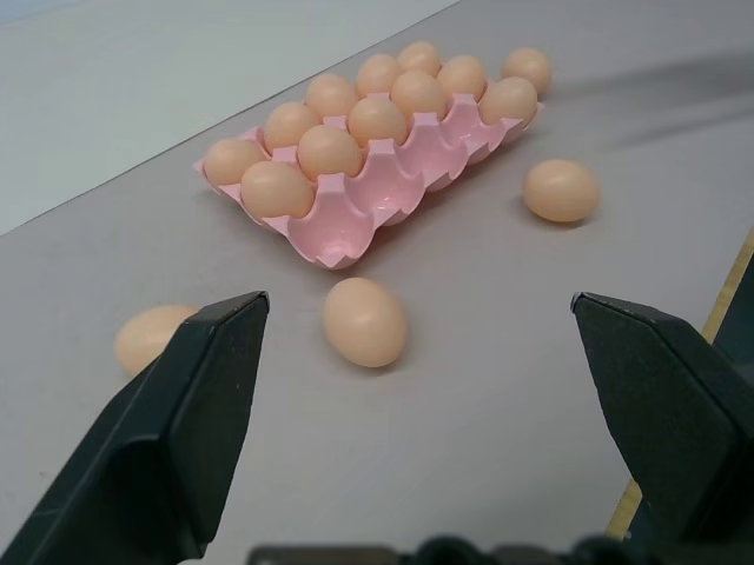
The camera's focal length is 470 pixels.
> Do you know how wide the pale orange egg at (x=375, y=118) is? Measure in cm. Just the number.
3.9
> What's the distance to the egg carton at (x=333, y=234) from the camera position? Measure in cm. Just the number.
27.4
